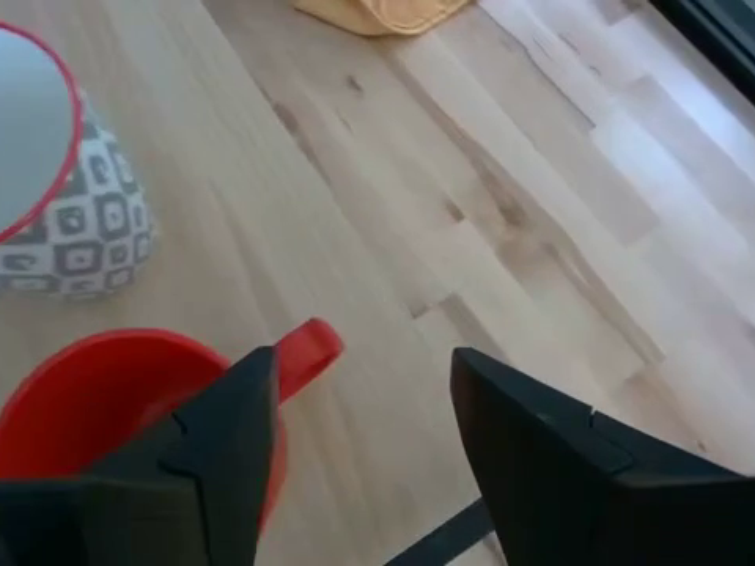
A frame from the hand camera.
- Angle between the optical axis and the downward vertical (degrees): 15
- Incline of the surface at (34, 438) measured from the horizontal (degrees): 84
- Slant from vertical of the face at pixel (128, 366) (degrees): 11
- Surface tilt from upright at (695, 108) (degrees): 90
